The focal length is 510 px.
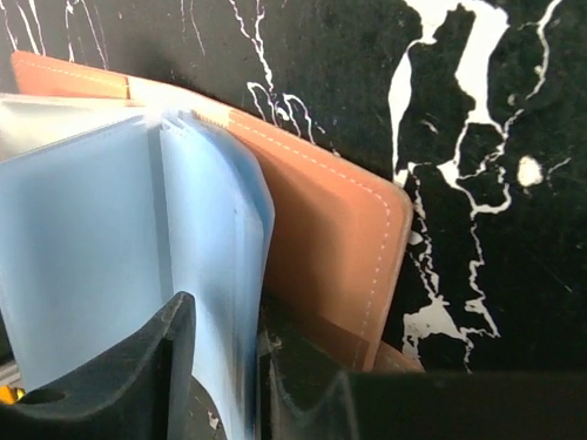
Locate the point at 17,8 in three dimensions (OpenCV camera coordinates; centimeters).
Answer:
(-13.1, -10.0, 23.2)

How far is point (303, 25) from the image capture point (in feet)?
0.358

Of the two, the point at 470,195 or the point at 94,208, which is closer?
the point at 470,195

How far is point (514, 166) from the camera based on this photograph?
86mm

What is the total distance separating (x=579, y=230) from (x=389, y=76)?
0.042m

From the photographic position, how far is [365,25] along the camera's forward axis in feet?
0.322

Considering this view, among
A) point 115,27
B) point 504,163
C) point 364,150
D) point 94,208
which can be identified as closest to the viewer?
point 504,163

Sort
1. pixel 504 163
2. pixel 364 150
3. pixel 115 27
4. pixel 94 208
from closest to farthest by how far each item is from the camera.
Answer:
pixel 504 163 → pixel 364 150 → pixel 94 208 → pixel 115 27

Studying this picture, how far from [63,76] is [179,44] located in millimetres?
68

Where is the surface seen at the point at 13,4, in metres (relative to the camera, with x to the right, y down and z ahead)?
(-0.134, -0.103, 0.234)

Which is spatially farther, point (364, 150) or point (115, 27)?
point (115, 27)

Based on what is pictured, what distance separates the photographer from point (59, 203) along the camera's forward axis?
4.79 inches

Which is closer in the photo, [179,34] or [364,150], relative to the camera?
[364,150]

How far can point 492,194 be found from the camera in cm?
9.1

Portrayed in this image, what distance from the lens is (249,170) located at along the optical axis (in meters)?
0.123

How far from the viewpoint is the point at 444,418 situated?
0.033m

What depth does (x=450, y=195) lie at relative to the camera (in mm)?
97

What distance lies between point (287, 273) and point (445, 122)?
0.059 meters

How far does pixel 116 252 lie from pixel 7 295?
0.099 ft

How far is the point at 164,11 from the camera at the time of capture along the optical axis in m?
0.144

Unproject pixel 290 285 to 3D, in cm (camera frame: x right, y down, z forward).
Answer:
(-0.1, 1.7, 13.5)

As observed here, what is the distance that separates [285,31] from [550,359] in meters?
0.084

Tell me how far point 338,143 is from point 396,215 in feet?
0.069
